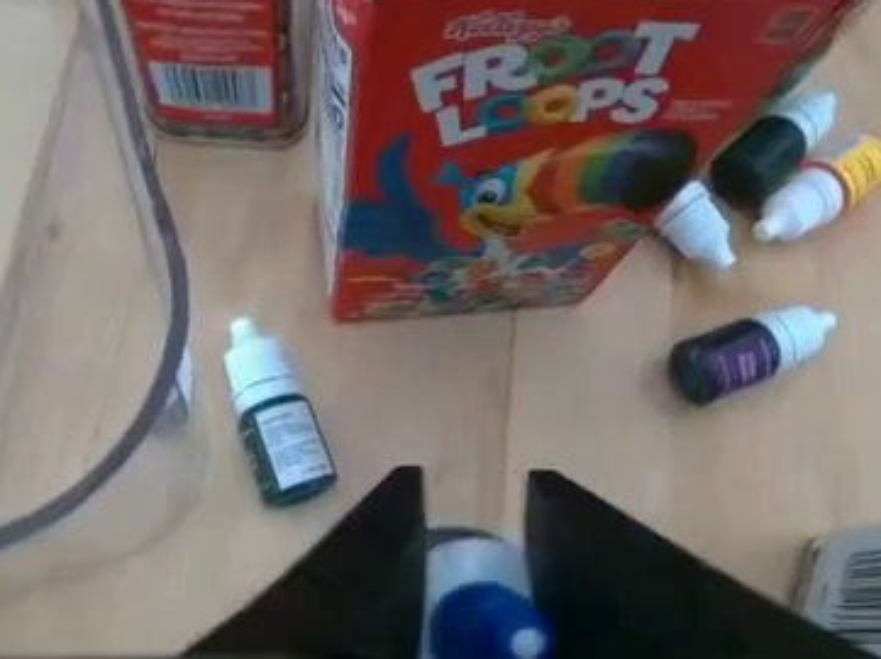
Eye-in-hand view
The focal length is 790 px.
the bottle at (279, 425) length ... 0.05 meters.
farther object (the bottle at (279, 425) | the red cereal box at (555, 59)) ... The bottle.
direct distance the bottle at (279, 425)–the red cereal box at (555, 59) ... 0.11 meters.
